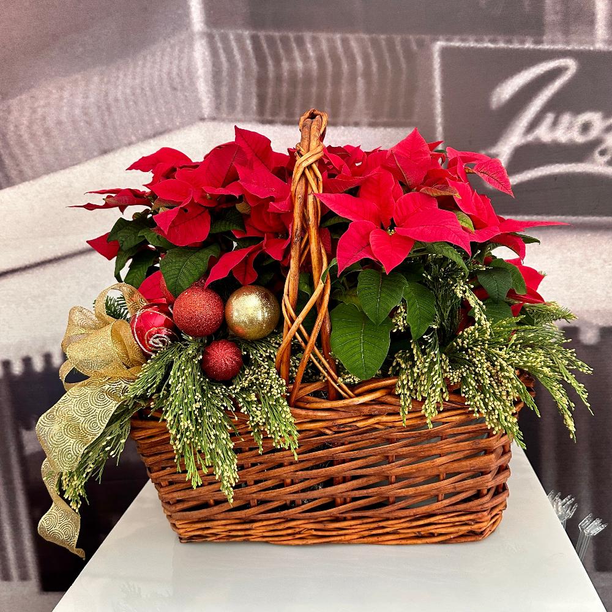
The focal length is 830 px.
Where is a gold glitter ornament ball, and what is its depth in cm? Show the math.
Pixel: (252, 312)
Endpoints: (231, 330), (273, 294)
Size in the image = √((273 − 231)² + (330 − 294)²) = 55 px
True size ≈ 6.0 cm
Depth = focal length × true size ÷ size in the image = 830 × 6.0 ÷ 55 = 90.5 cm
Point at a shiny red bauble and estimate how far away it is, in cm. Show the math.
Pixel: (153, 327)
Endpoints: (150, 355), (155, 303)
Size in the image = √((155 − 150)² + (355 − 303)²) = 52 px
True size ≈ 5.8 cm
Depth = focal length × true size ÷ size in the image = 830 × 5.8 ÷ 52 = 92.6 cm
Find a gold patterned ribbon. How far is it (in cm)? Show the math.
Pixel: (85, 400)
Endpoints: (48, 540), (119, 283)
Size in the image = √((119 − 48)² + (540 − 283)²) = 267 px
True size ≈ 29.2 cm
Depth = focal length × true size ÷ size in the image = 830 × 29.2 ÷ 267 = 90.8 cm
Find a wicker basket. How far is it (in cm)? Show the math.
Pixel: (339, 440)
Endpoints: (300, 122), (404, 541)
Size in the image = √((404 − 300)² + (541 − 122)²) = 432 px
True size ≈ 47.3 cm
Depth = focal length × true size ÷ size in the image = 830 × 47.3 ÷ 432 = 90.9 cm
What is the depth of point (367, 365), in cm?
83.1
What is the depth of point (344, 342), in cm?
84.8
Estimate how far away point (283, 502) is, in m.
0.922
